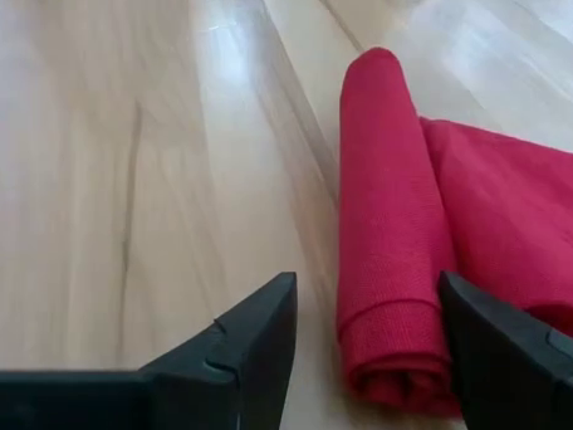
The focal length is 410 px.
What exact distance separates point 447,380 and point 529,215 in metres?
0.07

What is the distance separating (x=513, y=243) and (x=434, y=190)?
2.8 centimetres

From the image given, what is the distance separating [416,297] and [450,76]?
0.537 ft

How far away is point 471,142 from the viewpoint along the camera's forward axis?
0.16 m

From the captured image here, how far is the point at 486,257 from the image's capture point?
0.374 feet

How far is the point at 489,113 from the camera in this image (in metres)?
0.19

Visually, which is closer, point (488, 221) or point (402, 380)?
point (402, 380)

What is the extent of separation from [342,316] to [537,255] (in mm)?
61

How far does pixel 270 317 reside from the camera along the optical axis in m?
0.08

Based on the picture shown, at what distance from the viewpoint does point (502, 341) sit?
6.8cm

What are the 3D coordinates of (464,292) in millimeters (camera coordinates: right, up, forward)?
(41, -18, 89)

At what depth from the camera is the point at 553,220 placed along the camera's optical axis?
132 mm

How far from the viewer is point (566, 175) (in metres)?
0.15

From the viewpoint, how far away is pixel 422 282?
0.314 ft

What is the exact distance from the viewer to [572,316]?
10.2 cm

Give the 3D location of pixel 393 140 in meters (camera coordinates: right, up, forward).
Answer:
(0.035, 0.024, 0.131)

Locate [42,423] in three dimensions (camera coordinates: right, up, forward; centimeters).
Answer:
(-2.2, -1.8, 3.8)

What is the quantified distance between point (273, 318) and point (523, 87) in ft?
0.67

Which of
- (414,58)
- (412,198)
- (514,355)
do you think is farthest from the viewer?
(414,58)

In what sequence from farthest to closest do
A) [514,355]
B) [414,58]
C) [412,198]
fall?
1. [414,58]
2. [412,198]
3. [514,355]

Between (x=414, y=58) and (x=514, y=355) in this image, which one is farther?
(x=414, y=58)
